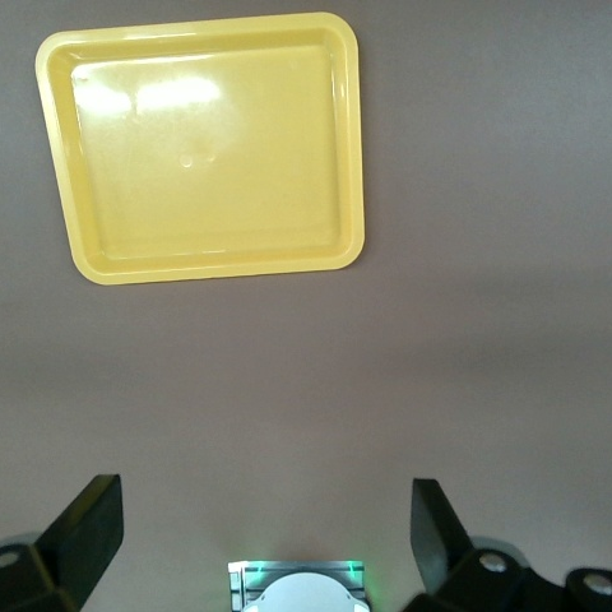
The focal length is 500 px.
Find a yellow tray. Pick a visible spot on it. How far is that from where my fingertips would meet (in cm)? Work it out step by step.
Where the fingertips would meet: pixel (271, 487), depth ≈ 16.4 cm
Yellow tray: pixel (205, 137), depth ≈ 55.0 cm
Forward = object depth − fingertip depth = 55.0 − 16.4 = 38.6 cm
Right of the fingertips ≈ -9.9 cm
Down from the fingertips ≈ -25.1 cm
Straight-line distance = √(forward² + right² + down²) = √(38.6² + (-9.9)² + (-25.1)²) = 47.1 cm
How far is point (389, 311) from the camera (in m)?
0.599
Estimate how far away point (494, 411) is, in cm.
63.2
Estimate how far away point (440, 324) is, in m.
0.603
